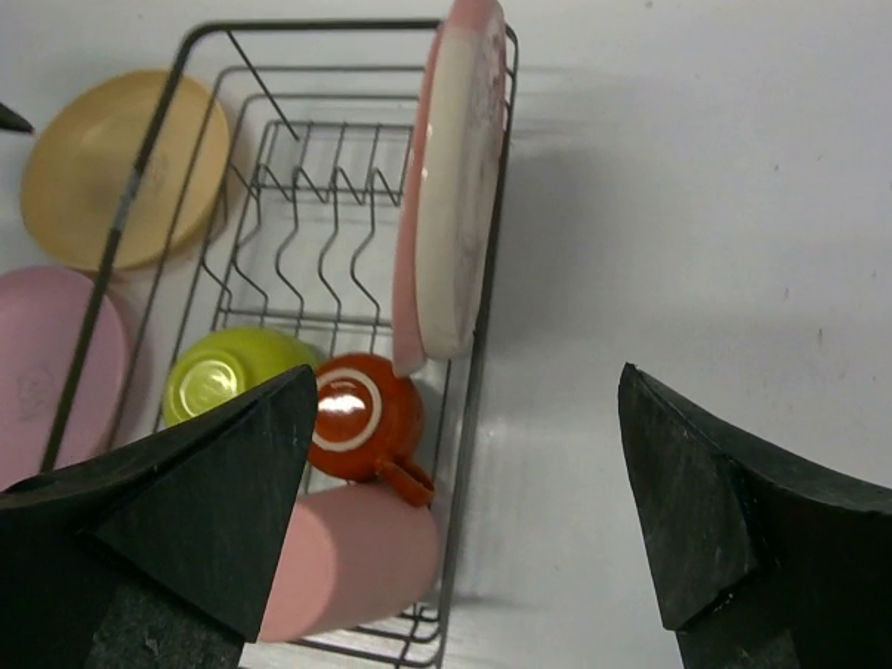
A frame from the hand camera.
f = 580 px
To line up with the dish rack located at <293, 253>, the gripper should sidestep left.
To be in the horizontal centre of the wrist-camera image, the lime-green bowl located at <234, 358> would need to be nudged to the right.
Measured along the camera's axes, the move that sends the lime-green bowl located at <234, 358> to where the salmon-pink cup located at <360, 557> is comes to 0.102 meters to the right, 0.087 meters down and 0.097 meters back.
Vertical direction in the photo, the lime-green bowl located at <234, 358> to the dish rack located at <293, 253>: up.
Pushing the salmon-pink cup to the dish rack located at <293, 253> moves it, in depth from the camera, farther
